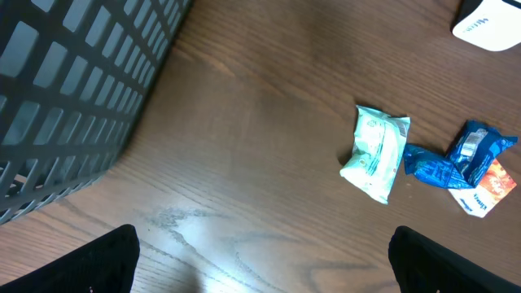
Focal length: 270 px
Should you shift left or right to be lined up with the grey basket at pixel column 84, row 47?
left
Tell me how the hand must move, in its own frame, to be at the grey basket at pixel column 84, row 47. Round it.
left 12 cm; up 5 cm; forward 12 cm
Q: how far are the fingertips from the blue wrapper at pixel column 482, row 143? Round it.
40 cm
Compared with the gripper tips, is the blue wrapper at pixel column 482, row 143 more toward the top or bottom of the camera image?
top
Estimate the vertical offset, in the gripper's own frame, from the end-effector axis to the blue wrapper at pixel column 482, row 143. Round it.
down 8 cm
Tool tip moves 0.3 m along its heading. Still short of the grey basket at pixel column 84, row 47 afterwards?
no
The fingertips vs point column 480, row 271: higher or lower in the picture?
higher
